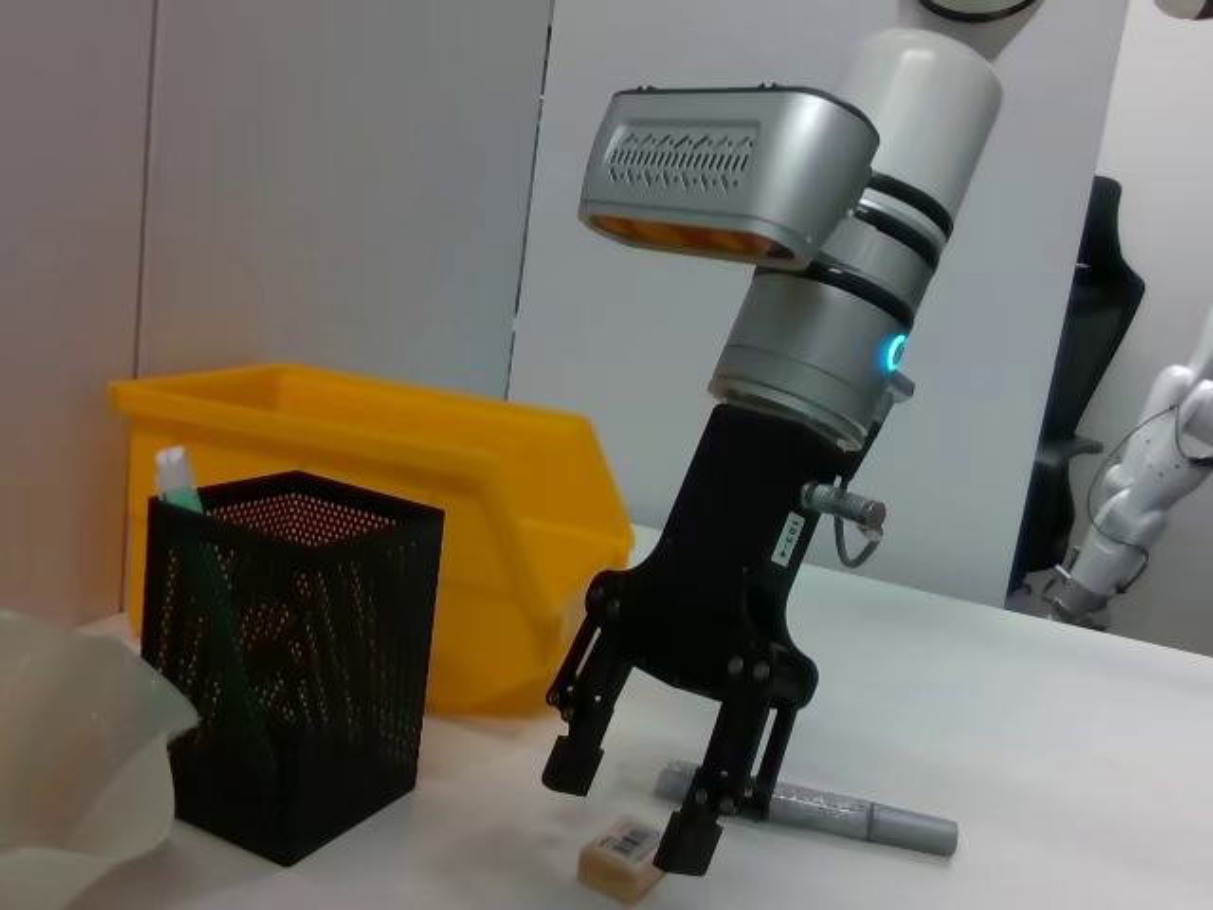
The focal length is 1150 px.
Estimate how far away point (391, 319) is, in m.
0.750
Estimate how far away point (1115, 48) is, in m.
0.772
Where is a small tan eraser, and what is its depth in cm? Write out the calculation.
Position in the image: (620, 859)
Edges: (588, 844), (663, 876)
Span in the image = √((663 − 588)² + (876 − 844)²) = 82 px
Physical span ≈ 2.8 cm
Depth = focal length × physical span / span in the image = 1150 × 2.8 / 82 = 39.3 cm
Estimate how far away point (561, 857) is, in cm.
40.7
